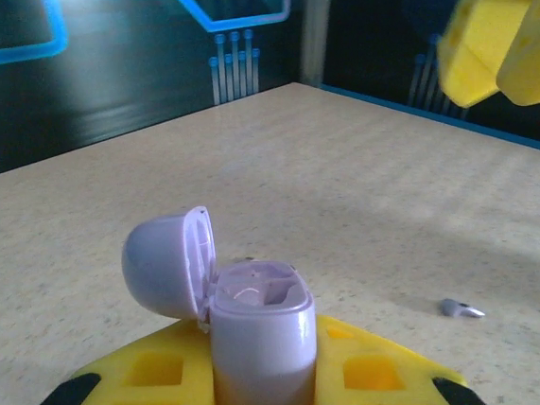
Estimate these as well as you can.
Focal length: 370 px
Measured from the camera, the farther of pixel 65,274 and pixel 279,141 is pixel 279,141.
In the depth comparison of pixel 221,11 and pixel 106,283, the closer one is pixel 106,283.
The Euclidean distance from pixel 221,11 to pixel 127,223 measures 46.3 cm.
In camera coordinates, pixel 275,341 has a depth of 6.1 cm.
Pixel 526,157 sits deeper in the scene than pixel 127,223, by 15.2 cm.
